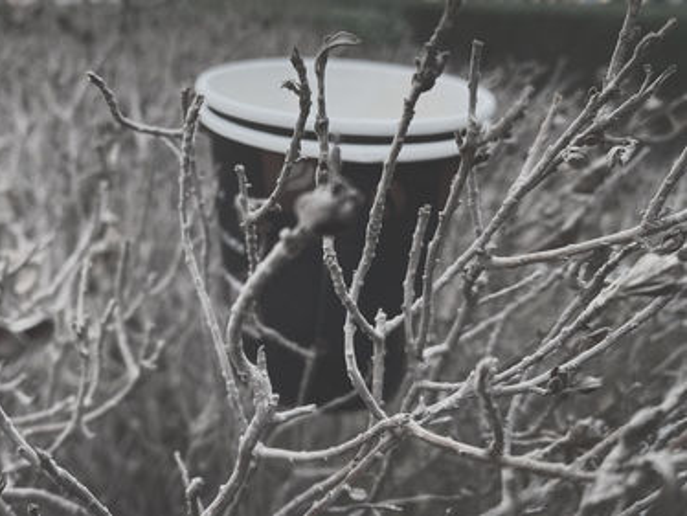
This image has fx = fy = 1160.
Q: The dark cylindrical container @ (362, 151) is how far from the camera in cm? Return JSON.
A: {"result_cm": 33.1}
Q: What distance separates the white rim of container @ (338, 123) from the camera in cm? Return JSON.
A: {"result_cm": 32.9}
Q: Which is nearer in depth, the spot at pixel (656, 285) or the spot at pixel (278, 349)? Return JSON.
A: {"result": "spot at pixel (656, 285)"}
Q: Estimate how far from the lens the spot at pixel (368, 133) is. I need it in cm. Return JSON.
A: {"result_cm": 33.0}
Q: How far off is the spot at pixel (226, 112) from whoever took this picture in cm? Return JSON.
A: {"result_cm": 35.1}
